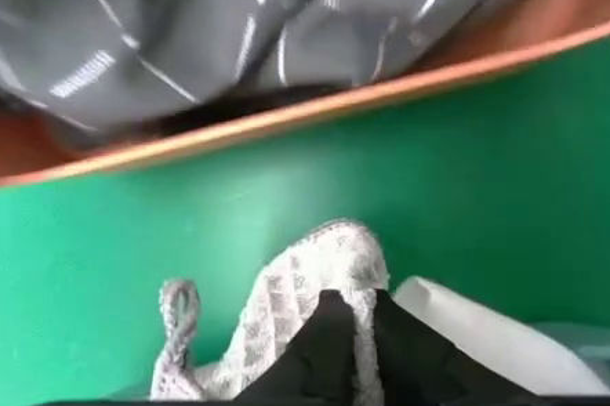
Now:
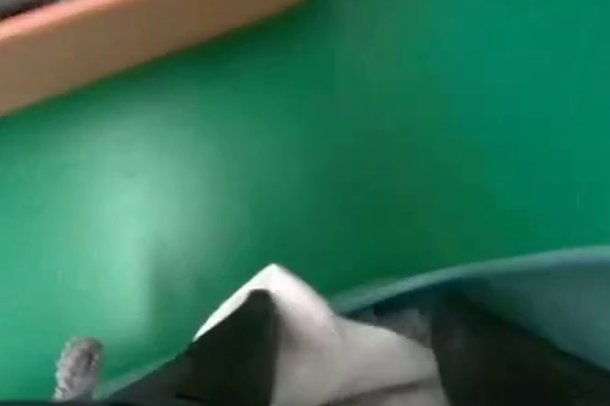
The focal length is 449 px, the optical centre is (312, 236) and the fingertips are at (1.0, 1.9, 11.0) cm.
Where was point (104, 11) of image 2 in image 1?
[395, 94]
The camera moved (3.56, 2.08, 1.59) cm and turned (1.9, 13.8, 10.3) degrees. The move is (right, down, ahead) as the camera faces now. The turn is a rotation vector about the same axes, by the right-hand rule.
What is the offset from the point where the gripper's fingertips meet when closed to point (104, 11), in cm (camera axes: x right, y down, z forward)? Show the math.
Same point in image 1: (395, 94)
Lens distortion: small
Corrected for the turn = (395, 94) rotated by (-1.9, -13.8, -10.3) degrees = (261, 109)
Shift in x = 261 - 104 = 157 px
Pixels from centre = 261 - 312 = -51 px
Depth = (focal length * move right - pixels from centre * move ahead) / shift = (449 * 3.56 - (-51) * 1.59) / 157 = (1598.44 - (-81.09)) / 157 = 1679.53 / 157 = 10.7 cm
Right of the camera = (x - centre x) * depth / focal length = (104 - 312) * 10.7 / 449 = -5.0 cm
Down from the camera = (y - centre y) * depth / focal length = (11 - 236) * 10.7 / 449 = -5.4 cm
Offset = (right, down, depth) - fingertips = (-5.0, -5.4, 10.7) - (1.0, 1.9, 11.0) = (-6.0, -7.3, -0.3) cm
Would closing now pinch that exact spot? no
